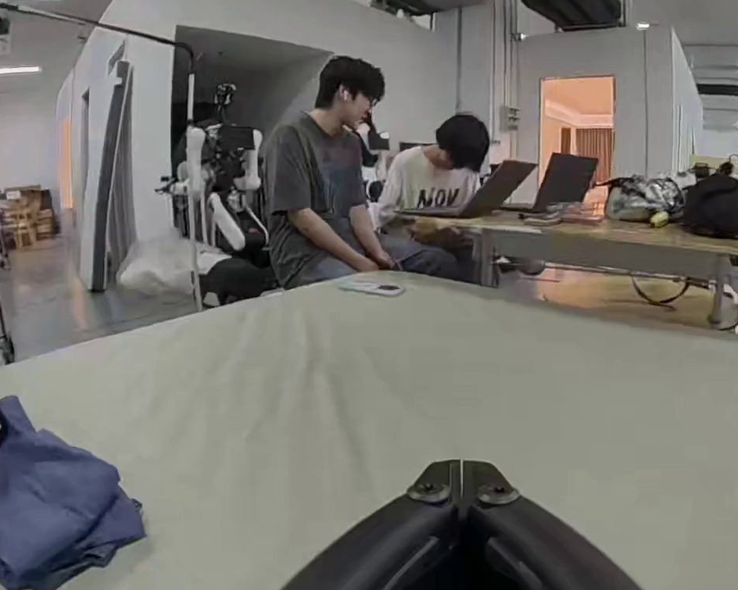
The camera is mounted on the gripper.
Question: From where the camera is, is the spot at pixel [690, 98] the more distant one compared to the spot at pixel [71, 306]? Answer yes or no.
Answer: yes

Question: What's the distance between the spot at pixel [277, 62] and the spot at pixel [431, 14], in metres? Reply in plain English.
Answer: In the real scene, the spot at pixel [277, 62] and the spot at pixel [431, 14] are separated by 2.58 m, point to point.

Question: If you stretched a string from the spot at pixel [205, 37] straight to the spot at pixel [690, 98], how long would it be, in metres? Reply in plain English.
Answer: A string stretched from the spot at pixel [205, 37] to the spot at pixel [690, 98] would measure 6.64 m.

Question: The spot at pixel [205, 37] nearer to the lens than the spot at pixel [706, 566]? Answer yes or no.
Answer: no

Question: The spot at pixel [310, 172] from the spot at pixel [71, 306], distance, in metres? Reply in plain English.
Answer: The spot at pixel [310, 172] and the spot at pixel [71, 306] are 2.84 m apart.

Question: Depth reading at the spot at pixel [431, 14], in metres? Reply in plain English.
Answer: From the viewpoint of this photo, the spot at pixel [431, 14] is 5.67 m away.

